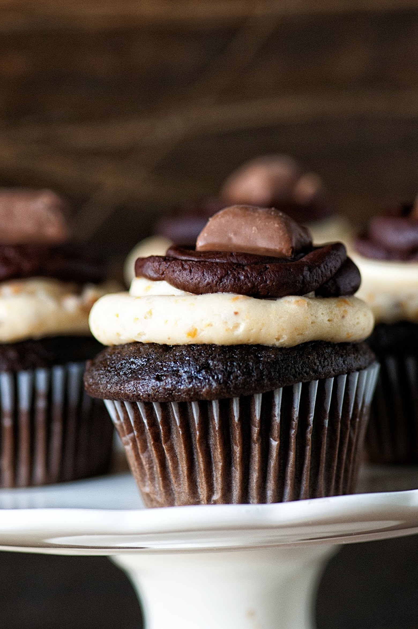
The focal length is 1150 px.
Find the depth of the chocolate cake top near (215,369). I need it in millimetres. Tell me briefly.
272mm, roughly.
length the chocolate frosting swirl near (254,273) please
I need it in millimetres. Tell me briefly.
My estimate is 54mm.
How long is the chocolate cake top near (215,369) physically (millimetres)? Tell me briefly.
Best guess, 70mm.
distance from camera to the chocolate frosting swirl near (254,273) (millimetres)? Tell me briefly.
Approximately 274mm.
